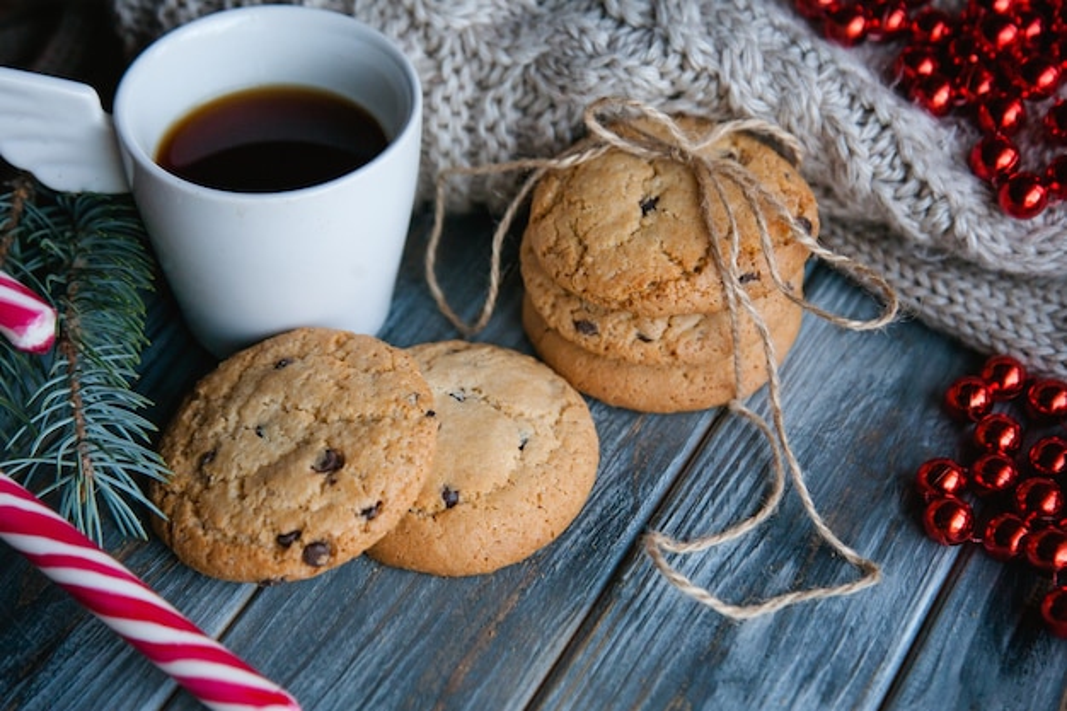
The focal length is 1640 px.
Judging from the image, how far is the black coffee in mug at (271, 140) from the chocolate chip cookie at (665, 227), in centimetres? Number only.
10.3

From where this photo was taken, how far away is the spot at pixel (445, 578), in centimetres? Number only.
40.2

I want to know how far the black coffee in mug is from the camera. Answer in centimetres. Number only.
42.1

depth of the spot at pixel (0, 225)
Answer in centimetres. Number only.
42.4

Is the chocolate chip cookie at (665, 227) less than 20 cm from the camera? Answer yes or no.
no

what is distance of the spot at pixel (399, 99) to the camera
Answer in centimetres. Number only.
41.4

